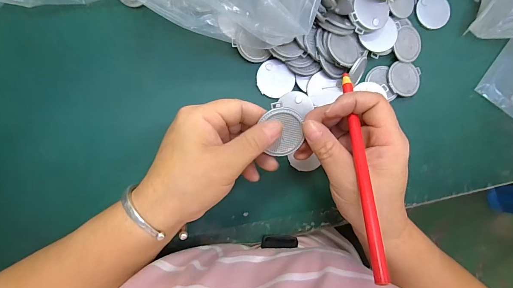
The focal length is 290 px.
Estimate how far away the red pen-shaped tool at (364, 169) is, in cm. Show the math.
Opposite edges: (343, 74), (383, 284)
True size across the view ~ 15.5 cm
Size in pixels = sqrt((383 - 343)**2 + (284 - 74)**2) = 214 px
Distance = focal length * true size / size in pixels = 290 * 15.5 / 214 = 21.0 cm
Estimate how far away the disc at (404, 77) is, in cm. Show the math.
Opposite edges: (404, 62), (404, 97)
True size across the view ~ 3.9 cm
Size in pixels = 97 - 62 = 35 px
Distance = focal length * true size / size in pixels = 290 * 3.9 / 35 = 32.3 cm
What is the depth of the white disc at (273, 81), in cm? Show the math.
Opposite edges: (275, 59), (275, 99)
True size across the view ~ 4.3 cm
Size in pixels = 99 - 59 = 40 px
Distance = focal length * true size / size in pixels = 290 * 4.3 / 40 = 31.2 cm
